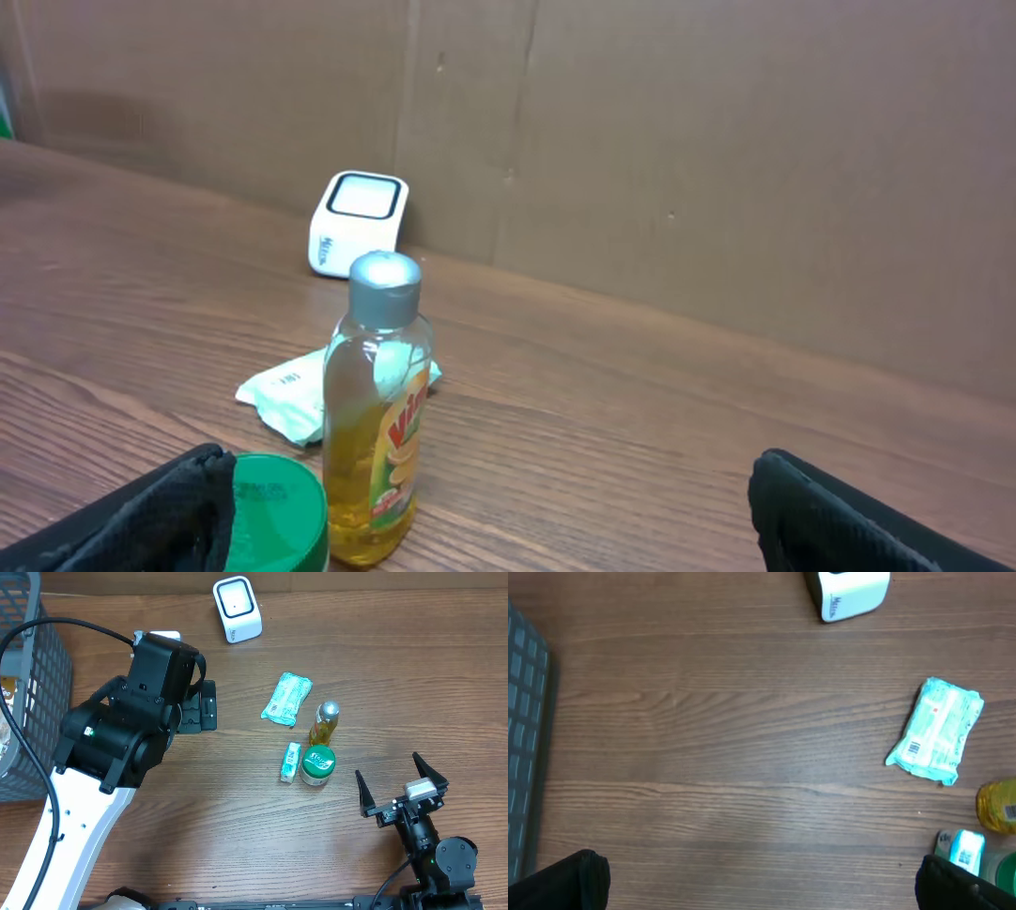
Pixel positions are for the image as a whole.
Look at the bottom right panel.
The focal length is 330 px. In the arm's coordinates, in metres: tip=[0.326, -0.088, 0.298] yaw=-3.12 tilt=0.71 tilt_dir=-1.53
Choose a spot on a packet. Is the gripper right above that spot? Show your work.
Packet: at (935, 731)
Where the gripper would land: (762, 845)
Error right in the picture: about 0.208 m
Error up in the picture: about 0.133 m
Picture right, in the arm's axes = (cos(yaw), sin(yaw)) = (cos(-3.12), sin(-3.12)) = (-1.000, -0.022)
Picture up, in the arm's axes = (-sin(yaw), cos(yaw)) = (0.022, -1.000)
Move = error right * picture right + error up * picture up = 0.208 * (-1.000, -0.022) + 0.133 * (0.022, -1.000) = (-0.205, -0.138) m
Goal = tip + move = (0.326, -0.088) + (-0.205, -0.138) = (0.121, -0.226) m
Distance to move = sqrt((-0.205)^2 + (-0.138)^2) = 0.247 m
Lined up (within 0.02 m)? 0.247 >= 0.02, so no
